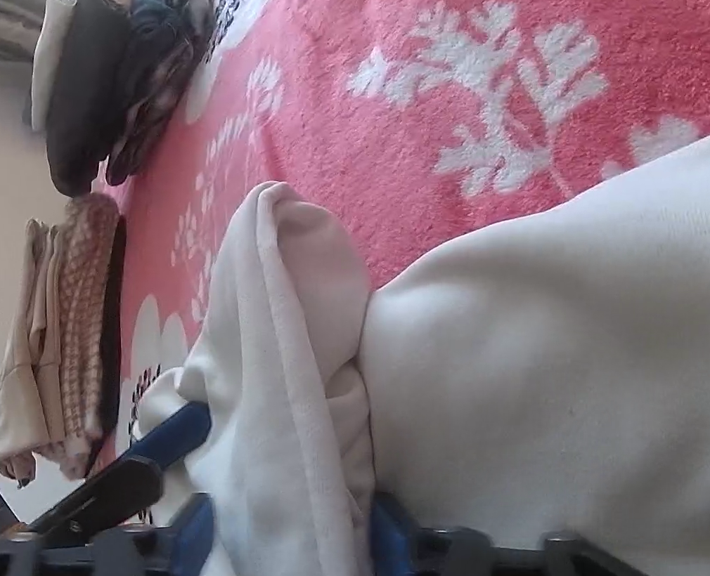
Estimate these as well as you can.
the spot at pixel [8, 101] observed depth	1726mm
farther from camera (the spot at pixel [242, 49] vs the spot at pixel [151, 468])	the spot at pixel [242, 49]
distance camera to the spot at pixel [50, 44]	493mm
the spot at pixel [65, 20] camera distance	469mm
